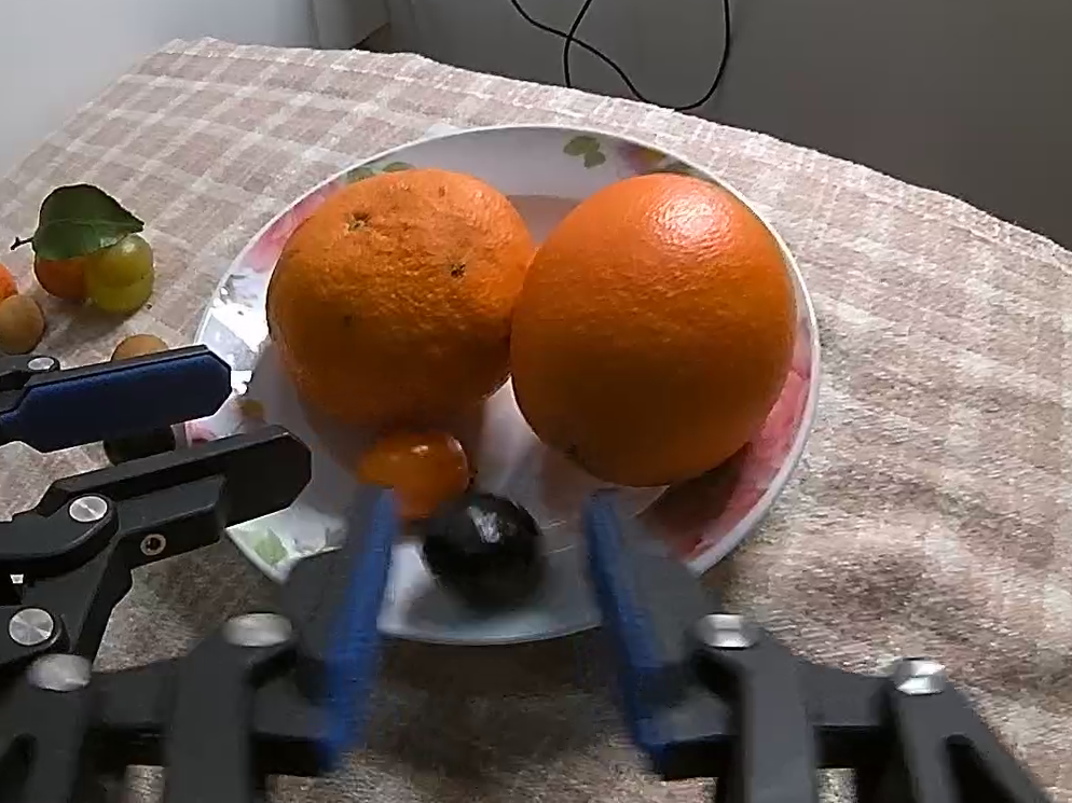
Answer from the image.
**does moving the floral plate at pixel (543, 169) to the dark round fruit at pixel (482, 539) mean bringing it closer to the camera or farther from the camera?**
closer

**For the floral plate at pixel (543, 169) to reach the dark round fruit at pixel (482, 539), which vertical direction in the image does it need to move?**
down

**Is the measured width of the dark round fruit at pixel (482, 539) above 1 cm?**
yes

